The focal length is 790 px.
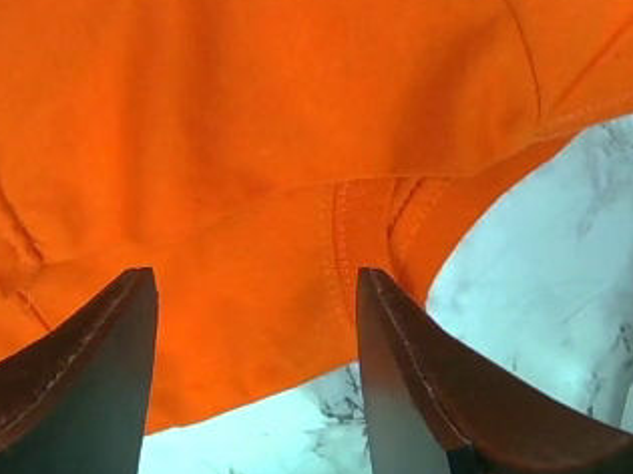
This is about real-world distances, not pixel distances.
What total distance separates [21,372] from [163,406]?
0.652 ft

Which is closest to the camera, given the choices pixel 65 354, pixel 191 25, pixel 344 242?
pixel 65 354

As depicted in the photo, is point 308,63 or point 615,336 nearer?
point 308,63

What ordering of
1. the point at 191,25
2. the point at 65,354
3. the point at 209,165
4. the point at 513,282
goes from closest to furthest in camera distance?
the point at 65,354, the point at 191,25, the point at 209,165, the point at 513,282

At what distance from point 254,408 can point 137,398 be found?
0.171 metres

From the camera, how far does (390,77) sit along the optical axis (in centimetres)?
22.4

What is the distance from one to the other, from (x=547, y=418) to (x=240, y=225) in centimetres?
18.1

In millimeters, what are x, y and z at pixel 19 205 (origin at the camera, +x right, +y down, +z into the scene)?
(-91, -10, 237)

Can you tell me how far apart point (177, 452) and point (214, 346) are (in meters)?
0.060

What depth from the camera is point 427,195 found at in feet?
0.830

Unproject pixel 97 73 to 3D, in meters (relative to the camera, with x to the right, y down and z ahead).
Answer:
(-0.062, -0.046, 0.218)

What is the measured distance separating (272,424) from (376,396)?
19.2cm

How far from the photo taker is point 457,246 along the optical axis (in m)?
0.266

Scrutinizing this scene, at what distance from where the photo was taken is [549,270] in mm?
280

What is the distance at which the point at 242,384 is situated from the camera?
284 millimetres

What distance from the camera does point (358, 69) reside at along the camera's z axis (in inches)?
8.69

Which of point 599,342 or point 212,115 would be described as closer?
point 212,115

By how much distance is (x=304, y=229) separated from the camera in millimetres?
255

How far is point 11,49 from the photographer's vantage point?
0.212 metres

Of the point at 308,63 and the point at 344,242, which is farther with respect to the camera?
the point at 344,242

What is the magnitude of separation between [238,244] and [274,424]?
8.6 centimetres

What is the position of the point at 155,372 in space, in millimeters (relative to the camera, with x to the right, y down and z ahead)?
(-57, 48, 281)

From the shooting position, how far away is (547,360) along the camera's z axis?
30.2 cm
